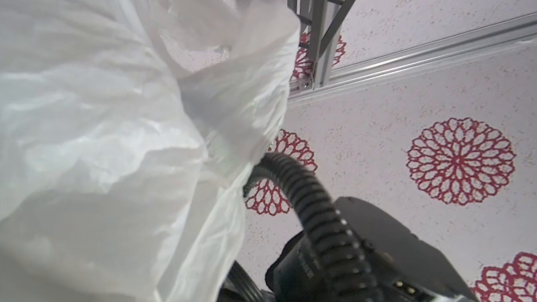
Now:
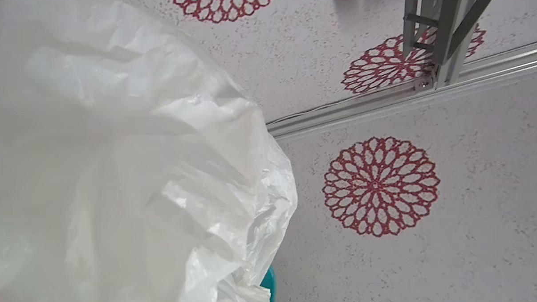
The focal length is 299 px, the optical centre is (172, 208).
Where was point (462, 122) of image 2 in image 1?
[332, 118]
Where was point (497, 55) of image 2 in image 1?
[354, 65]
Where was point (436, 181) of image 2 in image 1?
[314, 166]
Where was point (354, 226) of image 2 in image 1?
[255, 207]
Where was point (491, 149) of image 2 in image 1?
[351, 141]
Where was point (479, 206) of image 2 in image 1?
[344, 187]
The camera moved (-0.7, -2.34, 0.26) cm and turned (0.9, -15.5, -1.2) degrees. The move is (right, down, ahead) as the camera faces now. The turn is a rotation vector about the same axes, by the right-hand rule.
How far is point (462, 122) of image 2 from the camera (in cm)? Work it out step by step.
Match in image 1: (332, 118)
Lens distortion: small, but non-square pixels can throw off triangulation
Depth ≈ 60.1 cm
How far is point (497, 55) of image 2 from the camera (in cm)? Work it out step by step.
Match in image 1: (354, 65)
Lens distortion: small, but non-square pixels can throw off triangulation
Depth ≈ 55.2 cm
